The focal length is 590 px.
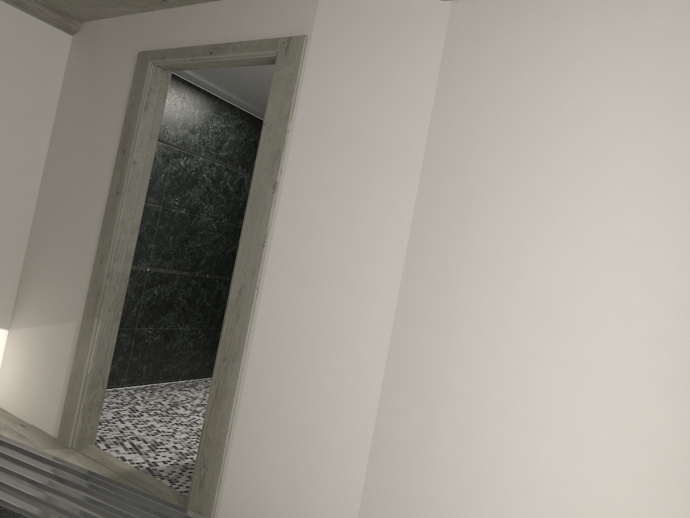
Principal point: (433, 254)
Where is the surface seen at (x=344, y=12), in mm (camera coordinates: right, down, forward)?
(-445, -1219, 2967)

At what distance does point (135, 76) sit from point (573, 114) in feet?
9.57

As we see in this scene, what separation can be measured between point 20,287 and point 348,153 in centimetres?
295

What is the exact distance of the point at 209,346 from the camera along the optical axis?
6108 mm

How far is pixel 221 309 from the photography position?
244 inches

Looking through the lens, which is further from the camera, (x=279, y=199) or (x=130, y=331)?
(x=130, y=331)

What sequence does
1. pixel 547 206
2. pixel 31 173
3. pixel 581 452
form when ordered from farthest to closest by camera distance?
pixel 31 173 → pixel 547 206 → pixel 581 452

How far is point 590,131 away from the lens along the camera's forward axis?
2323 millimetres

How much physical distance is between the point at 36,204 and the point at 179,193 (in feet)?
4.33

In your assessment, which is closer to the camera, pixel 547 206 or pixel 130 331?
pixel 547 206

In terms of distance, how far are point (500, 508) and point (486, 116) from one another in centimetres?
162

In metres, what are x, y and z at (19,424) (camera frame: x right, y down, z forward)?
(-2.70, 1.10, 3.83)

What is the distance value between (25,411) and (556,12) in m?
4.11

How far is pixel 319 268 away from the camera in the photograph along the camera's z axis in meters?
2.85

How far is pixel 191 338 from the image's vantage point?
585cm

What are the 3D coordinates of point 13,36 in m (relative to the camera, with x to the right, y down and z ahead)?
(-2.81, -1.46, 3.95)

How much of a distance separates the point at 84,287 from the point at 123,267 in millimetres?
311

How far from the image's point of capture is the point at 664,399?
80.8 inches

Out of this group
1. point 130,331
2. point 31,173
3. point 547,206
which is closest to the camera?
point 547,206

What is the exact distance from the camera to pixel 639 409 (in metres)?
2.09

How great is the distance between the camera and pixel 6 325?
13.7ft

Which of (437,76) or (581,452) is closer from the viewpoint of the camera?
(581,452)

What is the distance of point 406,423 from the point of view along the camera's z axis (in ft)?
8.42
